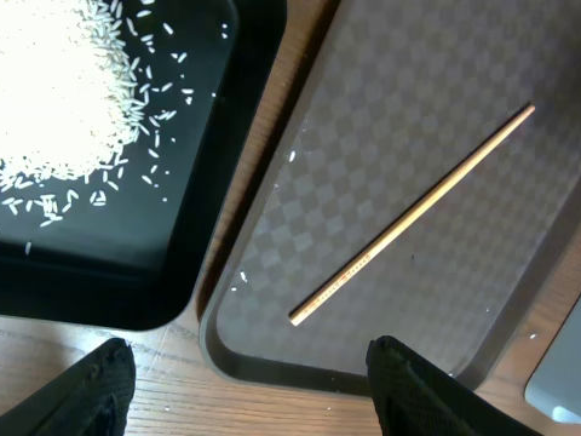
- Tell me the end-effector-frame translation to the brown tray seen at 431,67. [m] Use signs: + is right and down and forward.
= 0.121, -0.049, 0.203
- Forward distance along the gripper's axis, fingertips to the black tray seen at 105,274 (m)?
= 0.122
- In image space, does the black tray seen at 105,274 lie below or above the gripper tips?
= above
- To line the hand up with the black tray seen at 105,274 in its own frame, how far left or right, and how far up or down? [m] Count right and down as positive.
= -0.083, 0.059
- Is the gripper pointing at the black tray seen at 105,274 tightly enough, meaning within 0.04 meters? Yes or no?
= no
